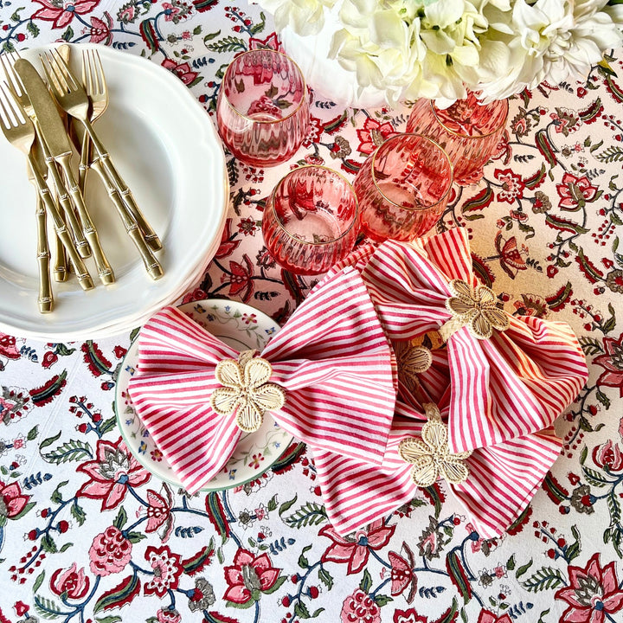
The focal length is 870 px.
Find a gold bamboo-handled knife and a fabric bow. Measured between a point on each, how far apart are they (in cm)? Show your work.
Gold bamboo-handled knife: pixel (61, 156), depth ~ 75.5 cm
Fabric bow: pixel (282, 380), depth ~ 69.5 cm
Offset in the image plane ~ 27.2 cm
Depth offset = 75.5 - 69.5 = 6.0 cm
Total distance = sqrt(offset in the image plane**2 + depth offset**2) = sqrt(27.2**2 + 6.0**2) = 27.9 cm
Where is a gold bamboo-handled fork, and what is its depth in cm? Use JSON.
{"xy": [80, 113], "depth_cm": 76.8}
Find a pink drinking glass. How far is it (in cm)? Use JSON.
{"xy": [262, 107], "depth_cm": 82.5}
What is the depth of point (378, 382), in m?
0.692
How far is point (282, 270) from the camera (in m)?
0.808
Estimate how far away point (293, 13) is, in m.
0.651
